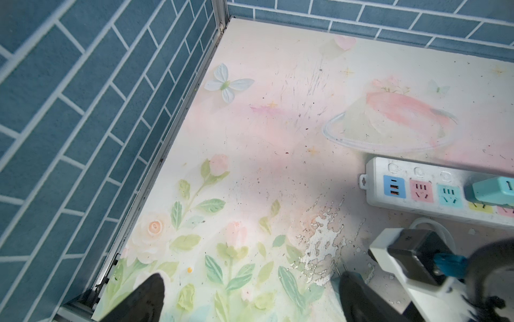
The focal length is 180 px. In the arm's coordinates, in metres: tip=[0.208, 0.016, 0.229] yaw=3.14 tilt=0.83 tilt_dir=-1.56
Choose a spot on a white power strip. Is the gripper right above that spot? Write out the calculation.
White power strip: at (389, 192)
Where the gripper would land: (254, 254)
Gap right in the picture ≈ 0.230 m
Gap up in the picture ≈ 0.090 m
Picture right, in the arm's axes = (cos(yaw), sin(yaw)) = (cos(3.14), sin(3.14)) = (-1.000, 0.002)
Picture up, in the arm's axes = (-sin(yaw), cos(yaw)) = (-0.002, -1.000)
Move = gap right * picture right + gap up * picture up = 0.230 * (-1.000, 0.002) + 0.090 * (-0.002, -1.000) = (-0.230, -0.090) m
Target = tip + move = (0.208, 0.016) + (-0.230, -0.090) = (-0.022, -0.074) m
Length of the move = sqrt((-0.230)^2 + (-0.090)^2) = 0.247 m
Lined up (within 0.02 m)? 0.247 >= 0.02, so no
